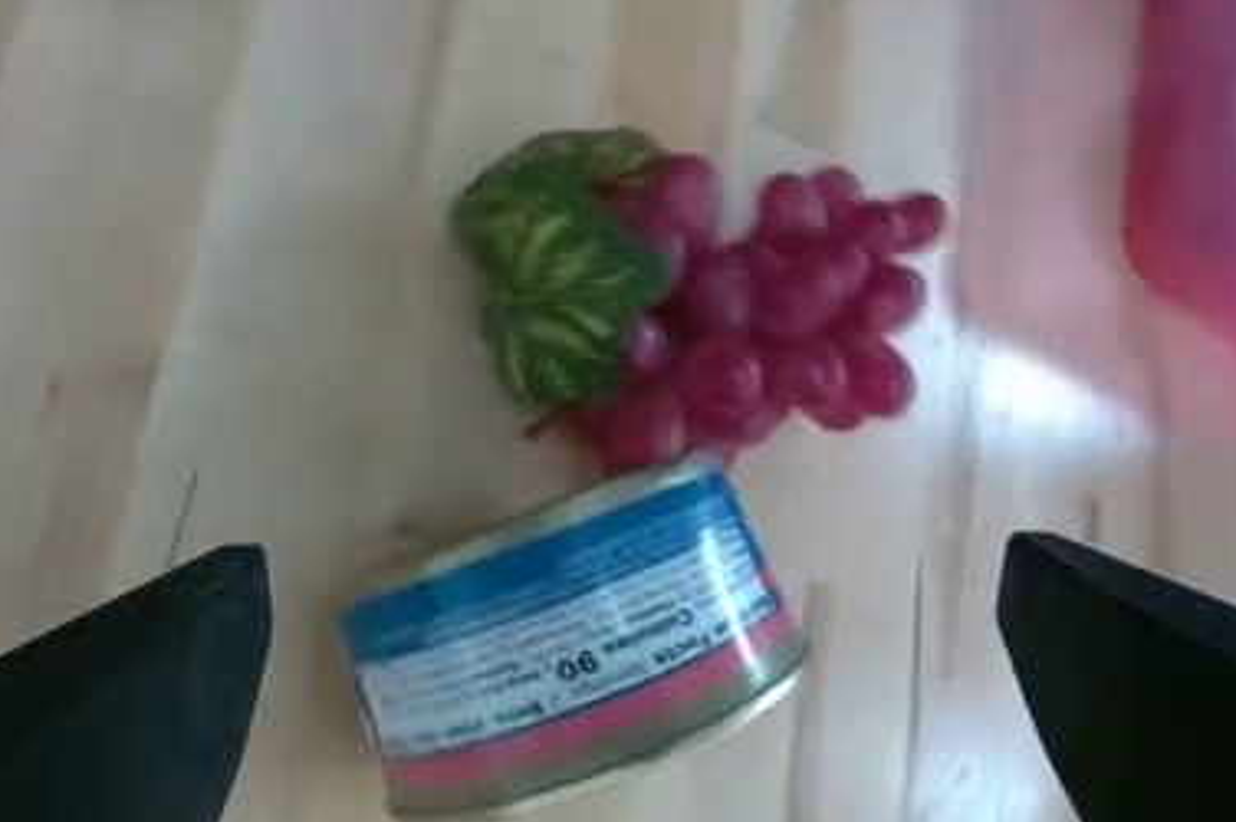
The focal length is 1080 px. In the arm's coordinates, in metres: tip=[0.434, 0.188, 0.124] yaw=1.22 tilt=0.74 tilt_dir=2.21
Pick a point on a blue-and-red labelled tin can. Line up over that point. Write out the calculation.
Blue-and-red labelled tin can: at (590, 639)
Going straight down, the gripper lands at: (445, 623)
Offset right in the picture: about 0.021 m
Offset up in the picture: about -0.002 m
Picture right, in the arm's axes = (cos(yaw), sin(yaw)) = (cos(1.22), sin(1.22)) = (0.344, 0.939)
Picture up, in the arm's axes = (-sin(yaw), cos(yaw)) = (-0.939, 0.344)
Move = offset right * picture right + offset up * picture up = 0.021 * (0.344, 0.939) + (-0.002) * (-0.939, 0.344) = (0.009, 0.019) m
Target = tip + move = (0.434, 0.188) + (0.009, 0.019) = (0.443, 0.207) m
Length of the move = sqrt(0.009^2 + 0.019^2) = 0.021 m
Lined up already (within 0.02 m)? 0.021 >= 0.02, so no
